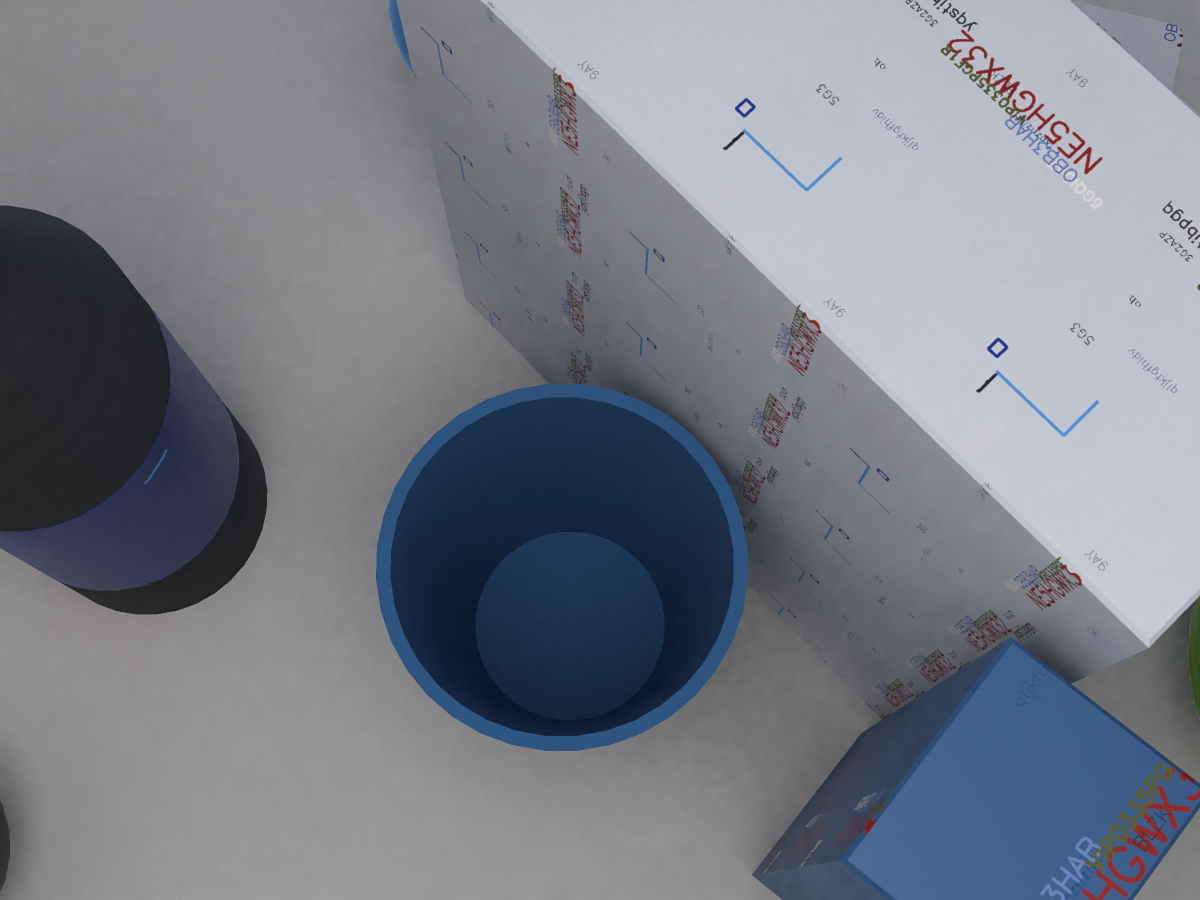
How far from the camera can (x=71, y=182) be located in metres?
0.520

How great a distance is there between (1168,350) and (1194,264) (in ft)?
0.047

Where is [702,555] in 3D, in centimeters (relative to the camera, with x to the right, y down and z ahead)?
(2.3, 2.4, 43.1)

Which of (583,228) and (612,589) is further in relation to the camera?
(612,589)

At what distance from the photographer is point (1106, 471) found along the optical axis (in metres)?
0.283

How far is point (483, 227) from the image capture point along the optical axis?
0.426 meters

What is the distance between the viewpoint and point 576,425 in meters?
0.422

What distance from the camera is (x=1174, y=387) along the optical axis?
0.285 metres

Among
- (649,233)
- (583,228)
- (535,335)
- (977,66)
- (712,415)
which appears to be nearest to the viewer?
(977,66)

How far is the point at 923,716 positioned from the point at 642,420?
3.71 inches

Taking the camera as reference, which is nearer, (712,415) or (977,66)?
(977,66)

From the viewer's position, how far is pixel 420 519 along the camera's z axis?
41.7 centimetres

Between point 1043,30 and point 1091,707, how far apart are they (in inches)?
4.19

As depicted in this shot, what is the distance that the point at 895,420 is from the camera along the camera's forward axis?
292mm

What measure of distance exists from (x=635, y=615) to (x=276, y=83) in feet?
0.581

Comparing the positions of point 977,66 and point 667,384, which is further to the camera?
point 667,384

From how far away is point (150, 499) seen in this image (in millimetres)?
402

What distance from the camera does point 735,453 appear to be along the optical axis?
39.4 centimetres

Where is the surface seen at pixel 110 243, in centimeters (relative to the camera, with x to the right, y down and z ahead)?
(-13.2, -5.6, 51.6)

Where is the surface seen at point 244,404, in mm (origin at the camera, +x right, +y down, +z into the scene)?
(-94, -12, 505)

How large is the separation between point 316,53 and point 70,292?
0.200 metres

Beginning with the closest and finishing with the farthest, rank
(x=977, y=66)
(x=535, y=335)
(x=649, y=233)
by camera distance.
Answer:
(x=977, y=66) → (x=649, y=233) → (x=535, y=335)

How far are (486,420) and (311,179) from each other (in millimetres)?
141
